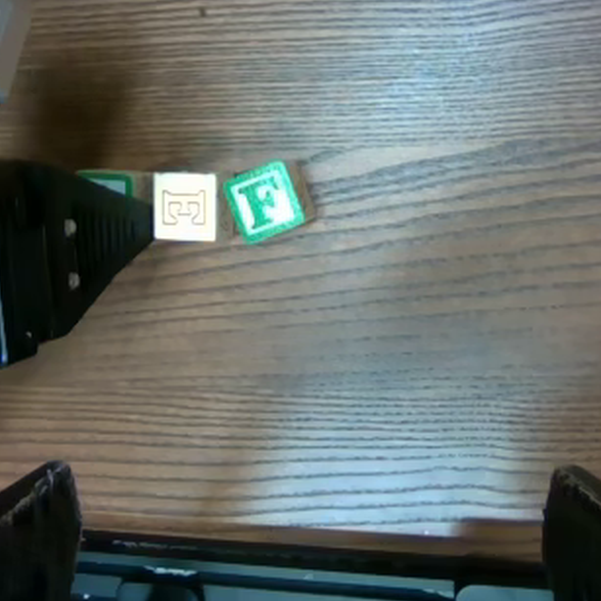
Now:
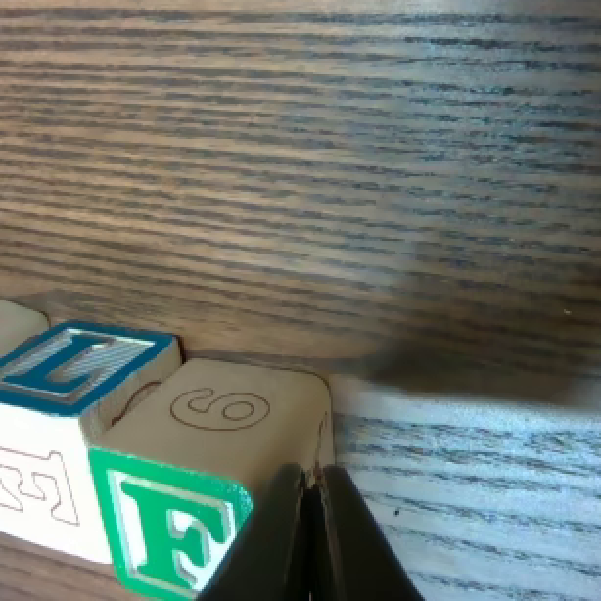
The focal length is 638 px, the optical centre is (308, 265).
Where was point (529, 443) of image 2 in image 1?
[367, 177]
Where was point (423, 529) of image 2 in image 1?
[334, 228]
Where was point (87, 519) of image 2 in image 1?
[211, 213]
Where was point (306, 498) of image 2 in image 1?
on the gripper
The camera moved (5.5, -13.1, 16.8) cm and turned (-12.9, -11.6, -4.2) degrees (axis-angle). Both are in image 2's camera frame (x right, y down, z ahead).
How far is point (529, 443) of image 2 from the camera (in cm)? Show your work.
Same point in image 1: (367, 177)
Lens distortion: small
Without the rotation = (367, 177) rotated by (12.9, 11.6, 4.2) degrees = (523, 26)
Disparity in y = 26 - 443 = -417 px
Pixels from centre = 26 - 265 = -239 px
Depth = (focal length × move down - pixels from centre × move ahead) / disparity = (638 × (-13.1) - (-239) × 16.8) / (-417) = (-8357.8 - (-4015.2)) / (-417) = -4342.6 / (-417) = 10.4 cm
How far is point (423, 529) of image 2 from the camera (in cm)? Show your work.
Same point in image 1: (334, 228)
Lens distortion: small
Without the rotation = (334, 228) rotated by (12.9, 11.6, 4.2) degrees = (479, 83)
Disparity in y = 83 - 529 = -446 px
Pixels from centre = 83 - 265 = -182 px
Depth = (focal length × move down - pixels from centre × move ahead) / disparity = (638 × (-13.1) - (-182) × 16.8) / (-446) = (-8357.8 - (-3057.6)) / (-446) = -5300.2 / (-446) = 11.9 cm
